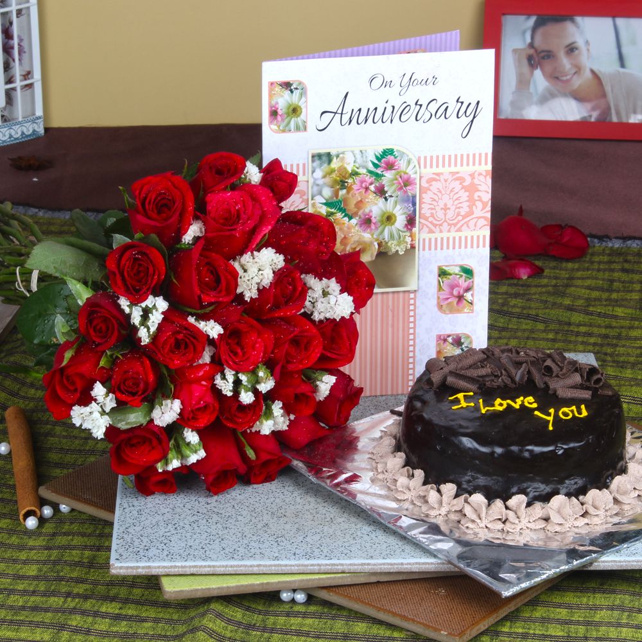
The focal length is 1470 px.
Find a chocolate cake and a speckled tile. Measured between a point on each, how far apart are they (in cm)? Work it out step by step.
Chocolate cake: at (515, 424), depth ≈ 87.2 cm
Speckled tile: at (259, 529), depth ≈ 88.3 cm
Gap across the image ≈ 16.5 cm
Depth gap = 88.3 - 87.2 = 1.1 cm
Distance = √(gap across the image² + depth gap²) = √(16.5² + 1.1²) = 16.5 cm
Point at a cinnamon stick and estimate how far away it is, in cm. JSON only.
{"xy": [22, 463], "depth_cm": 97.9}
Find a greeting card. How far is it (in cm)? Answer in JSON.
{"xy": [396, 190], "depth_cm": 104.2}
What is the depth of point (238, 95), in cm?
152.0
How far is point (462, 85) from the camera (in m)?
1.033
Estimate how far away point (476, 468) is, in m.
0.876
